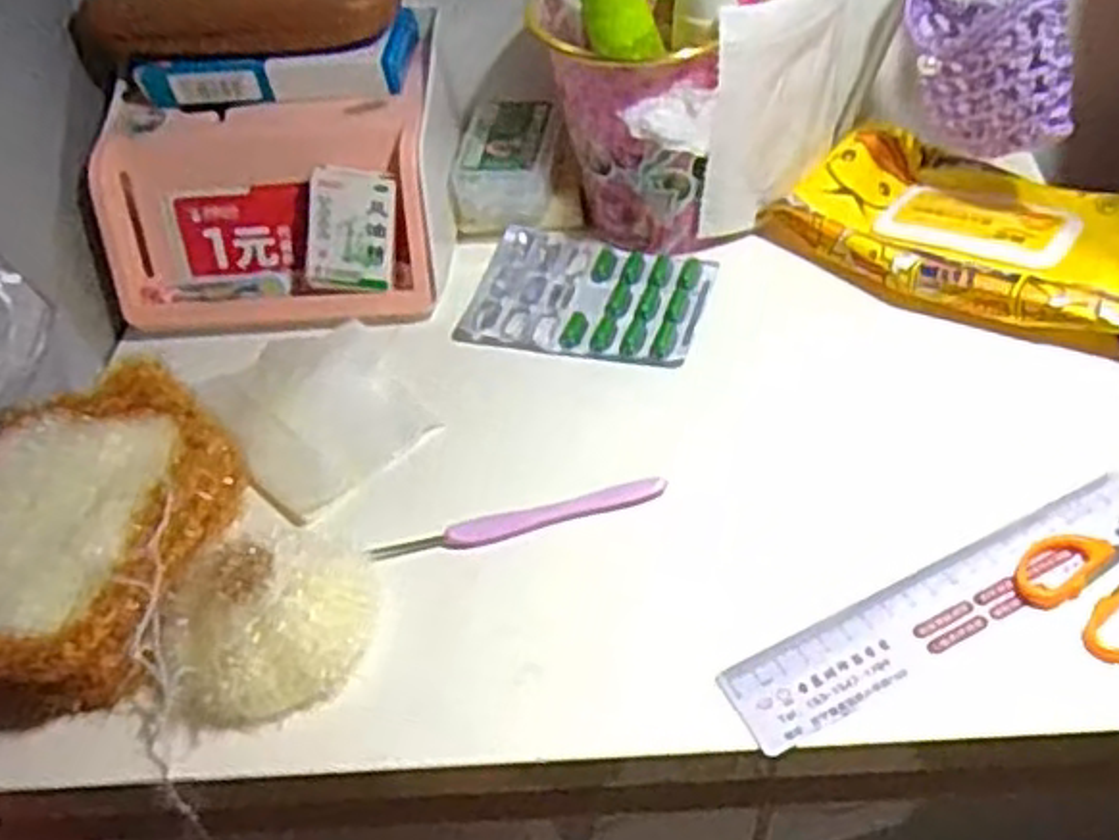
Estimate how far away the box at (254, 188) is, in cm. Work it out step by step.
Opposite edges: (87, 172), (448, 172)
Actual span ≈ 18.8 cm
Apparent span = 448 - 87 = 361 px
Focal length ≈ 1090 px
Distance = focal length * actual span / apparent span = 1090 * 18.8 / 361 = 56.8 cm
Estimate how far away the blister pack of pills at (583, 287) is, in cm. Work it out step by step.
Opposite edges: (479, 282), (701, 318)
Actual span ≈ 11.7 cm
Apparent span = sqrt((701 - 479)^2 + (318 - 282)^2) = 225 px
Distance = focal length * actual span / apparent span = 1090 * 11.7 / 225 = 56.7 cm
